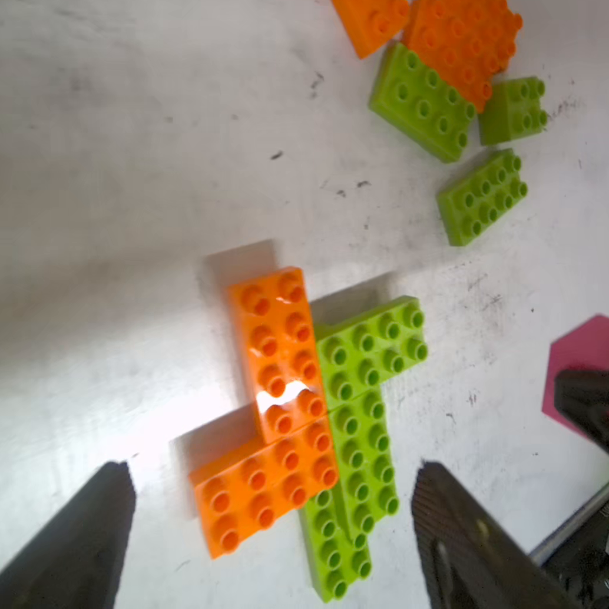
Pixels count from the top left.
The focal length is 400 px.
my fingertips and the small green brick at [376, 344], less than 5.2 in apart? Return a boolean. True
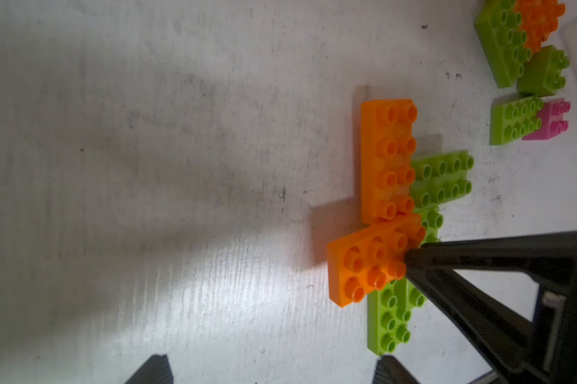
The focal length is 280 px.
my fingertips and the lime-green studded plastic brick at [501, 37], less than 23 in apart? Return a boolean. True
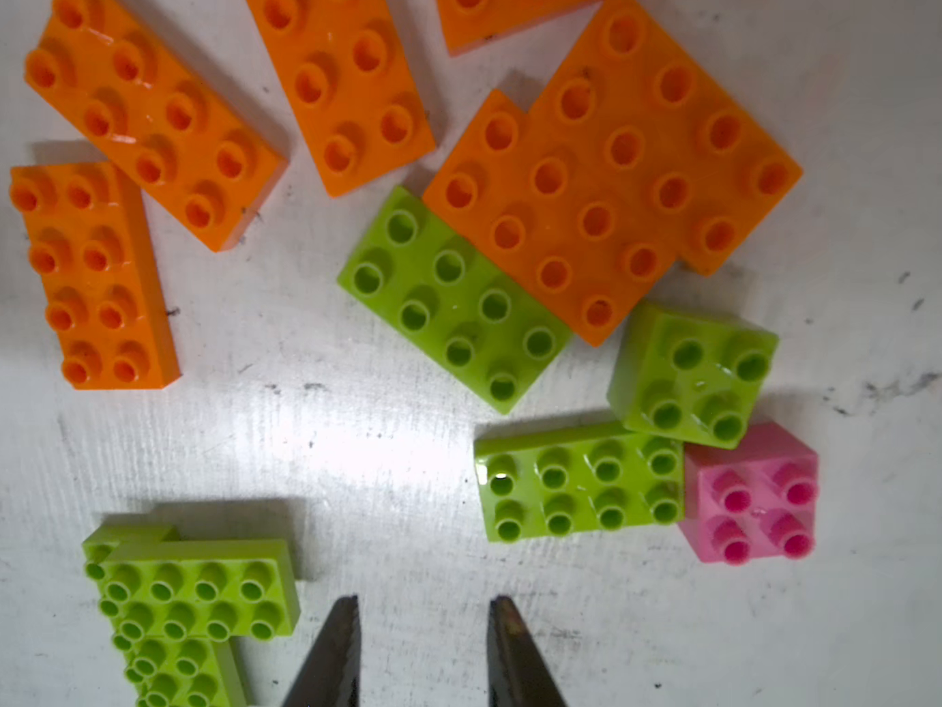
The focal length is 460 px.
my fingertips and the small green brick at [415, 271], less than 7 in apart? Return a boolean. True
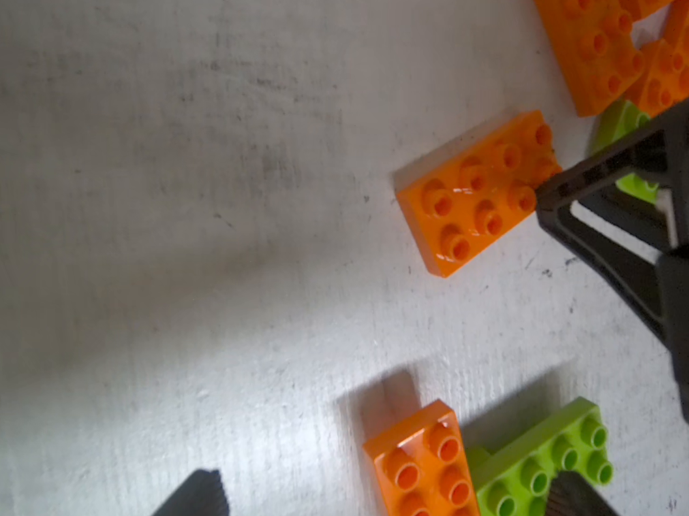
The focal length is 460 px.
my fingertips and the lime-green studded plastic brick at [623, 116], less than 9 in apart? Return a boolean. True
